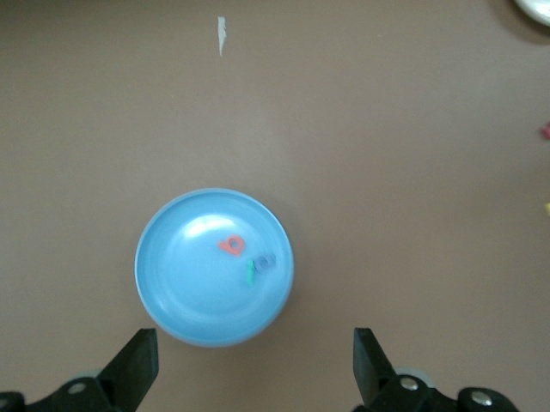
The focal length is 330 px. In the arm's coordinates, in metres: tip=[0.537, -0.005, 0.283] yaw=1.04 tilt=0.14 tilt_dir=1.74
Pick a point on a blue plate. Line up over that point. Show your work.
Blue plate: at (215, 262)
Spot straight below the gripper: (248, 256)
Gap right in the image ≈ -0.044 m
Gap up in the image ≈ -0.006 m
Image right, in the arm's axes = (cos(yaw), sin(yaw)) = (cos(1.04), sin(1.04)) = (0.506, 0.862)
Image up, in the arm's axes = (-sin(yaw), cos(yaw)) = (-0.862, 0.506)
Move = gap right · image right + gap up · image up = -0.044 · (0.506, 0.862) + (-0.006) · (-0.862, 0.506) = (-0.017, -0.041) m
New position = tip + move = (0.537, -0.005) + (-0.017, -0.041) = (0.520, -0.046) m
Length of the move = √((-0.017)² + (-0.041)²) = 0.044 m
Lined up to begin with (within 0.02 m)? 0.044 ≥ 0.02, so no
